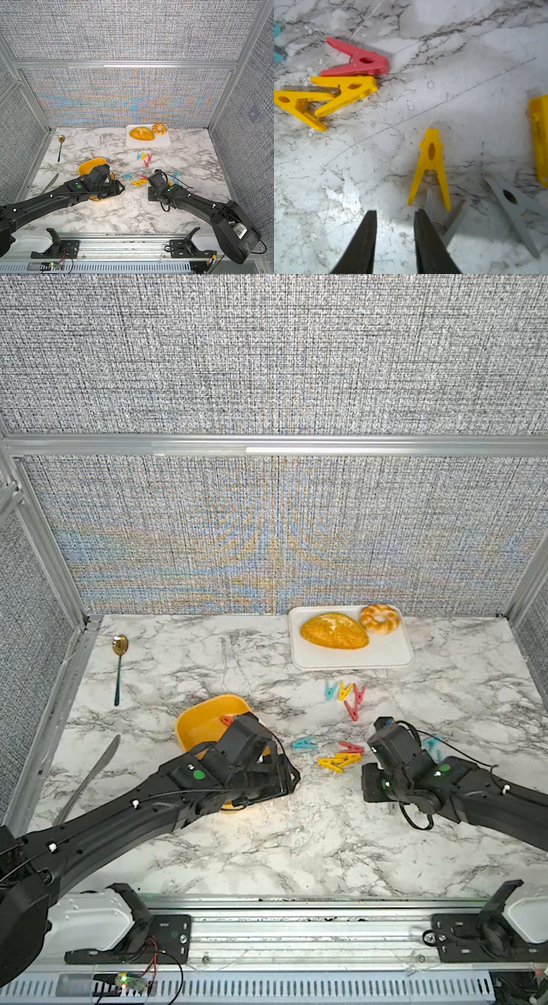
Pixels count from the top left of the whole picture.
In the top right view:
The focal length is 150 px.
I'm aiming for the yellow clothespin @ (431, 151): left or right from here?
right

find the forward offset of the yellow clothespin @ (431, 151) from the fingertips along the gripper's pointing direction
3.1 centimeters

